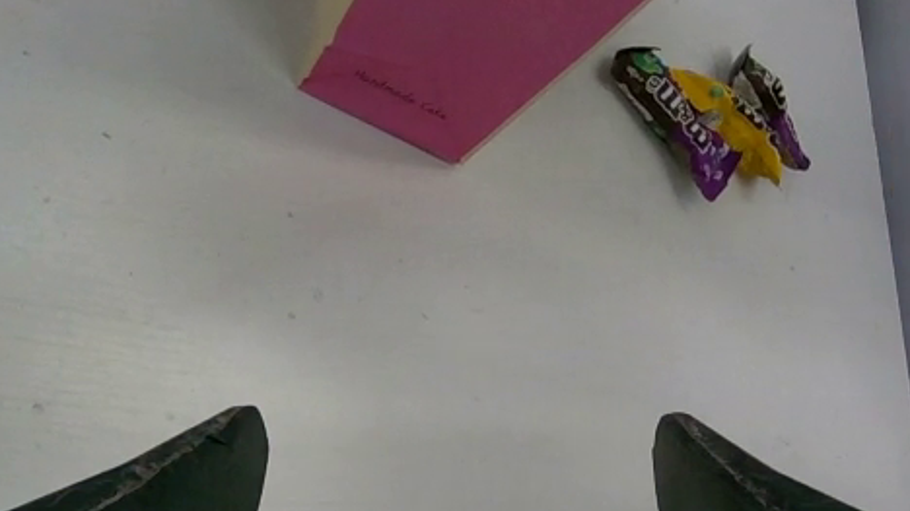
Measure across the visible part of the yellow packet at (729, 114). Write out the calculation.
True span ≈ 11.3 cm
Edges: (700, 74), (779, 183)
Span in pixels = √((779 - 700)² + (183 - 74)²) = 135 px
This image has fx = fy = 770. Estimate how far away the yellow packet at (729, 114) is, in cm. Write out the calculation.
Distance = focal length × true span / span in pixels = 770 × 11.3 / 135 = 64.5 cm
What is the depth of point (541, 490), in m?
0.474
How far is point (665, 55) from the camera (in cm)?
63.2
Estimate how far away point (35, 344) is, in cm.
32.7
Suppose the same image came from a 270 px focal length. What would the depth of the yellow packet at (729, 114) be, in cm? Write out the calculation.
Distance = focal length × true span / span in pixels = 270 × 11.3 / 135 = 22.6 cm
